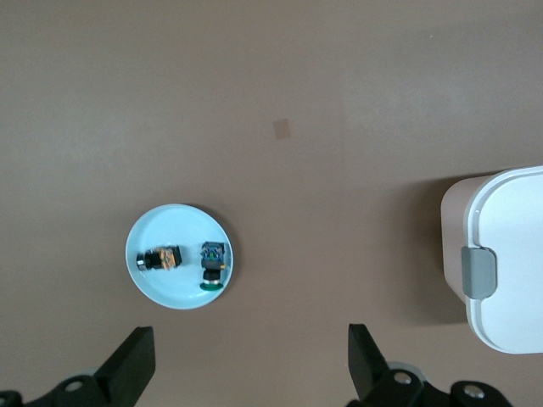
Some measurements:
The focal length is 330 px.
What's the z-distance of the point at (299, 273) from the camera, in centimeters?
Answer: about 56.9cm
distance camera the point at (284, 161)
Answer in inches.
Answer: about 21.2in
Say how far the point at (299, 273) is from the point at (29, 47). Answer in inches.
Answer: about 22.9in
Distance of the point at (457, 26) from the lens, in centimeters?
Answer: about 49.3cm
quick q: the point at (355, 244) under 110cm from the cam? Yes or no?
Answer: yes
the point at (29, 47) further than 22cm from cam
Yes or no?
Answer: yes
